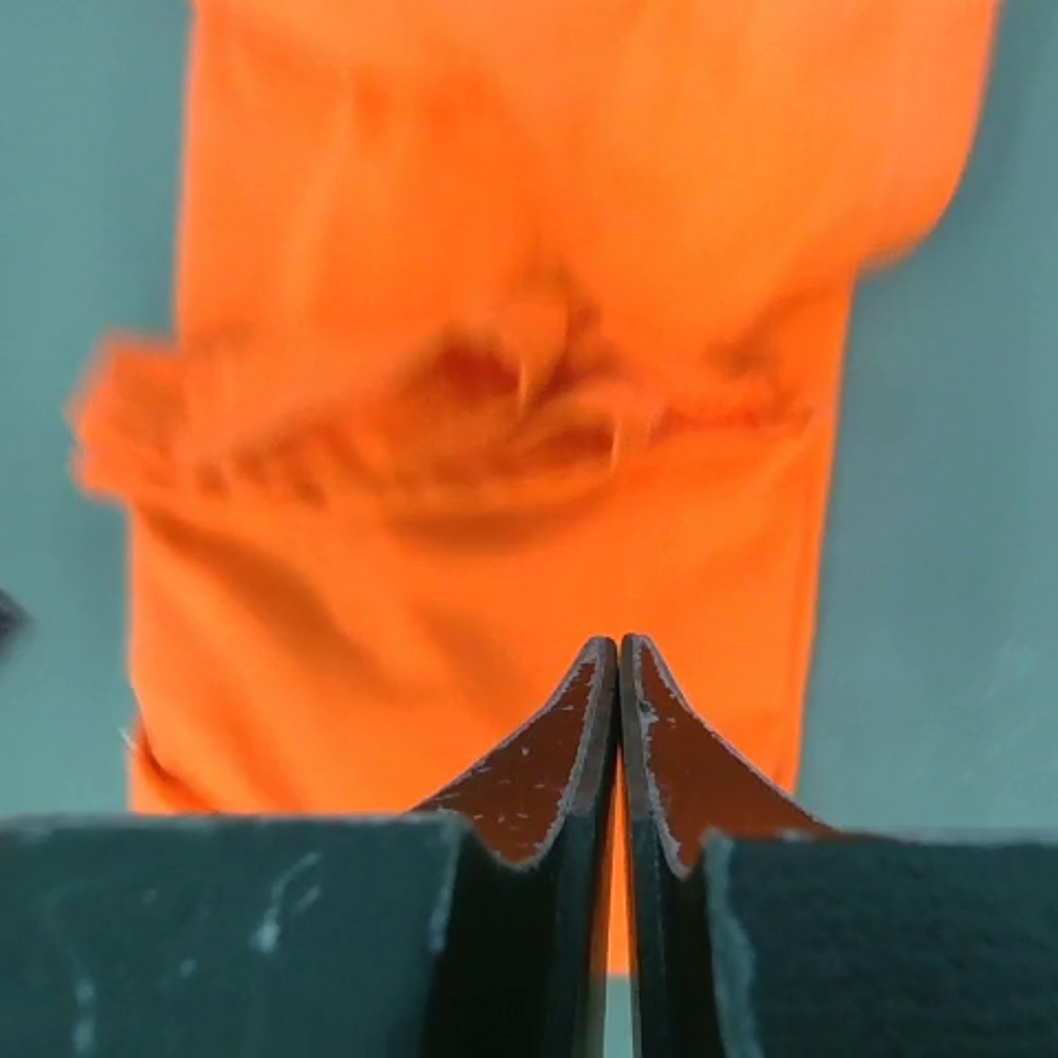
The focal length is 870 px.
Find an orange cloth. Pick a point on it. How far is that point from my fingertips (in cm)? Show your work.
Where the fingertips would meet: at (619, 653), depth ≈ 14.9 cm
Orange cloth: at (488, 406), depth ≈ 21.3 cm
Forward = object depth − fingertip depth = 21.3 − 14.9 = 6.4 cm
Right of the fingertips ≈ -3.4 cm
Down from the fingertips ≈ -5.2 cm
Straight-line distance = √(forward² + right² + down²) = √(6.4² + (-3.4)² + (-5.2)²) = 8.9 cm
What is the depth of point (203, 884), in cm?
3.2
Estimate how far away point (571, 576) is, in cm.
22.5
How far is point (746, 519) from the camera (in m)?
0.23
